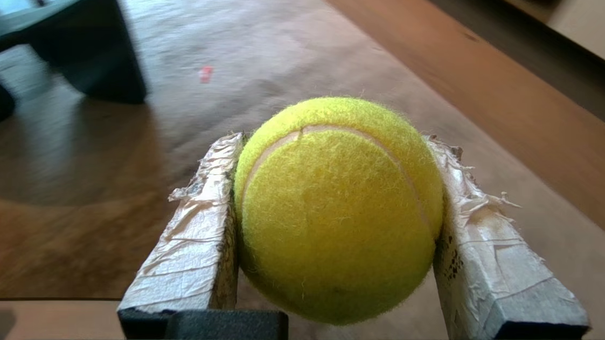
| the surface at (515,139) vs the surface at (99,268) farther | The surface at (515,139). |
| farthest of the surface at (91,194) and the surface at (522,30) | The surface at (522,30). |
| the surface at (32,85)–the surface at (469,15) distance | 56 inches. |
